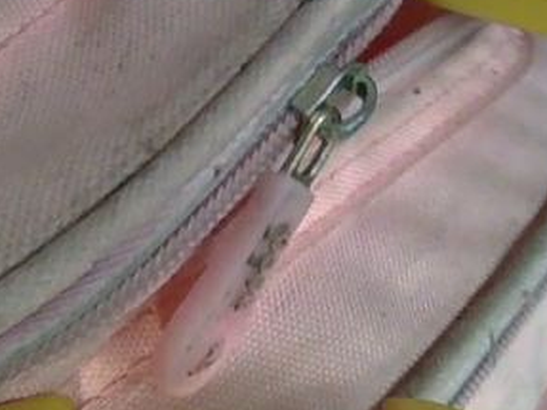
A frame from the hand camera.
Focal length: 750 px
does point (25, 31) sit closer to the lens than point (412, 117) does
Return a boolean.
true

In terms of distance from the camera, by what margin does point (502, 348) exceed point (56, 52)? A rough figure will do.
4 centimetres

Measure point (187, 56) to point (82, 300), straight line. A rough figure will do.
3 centimetres

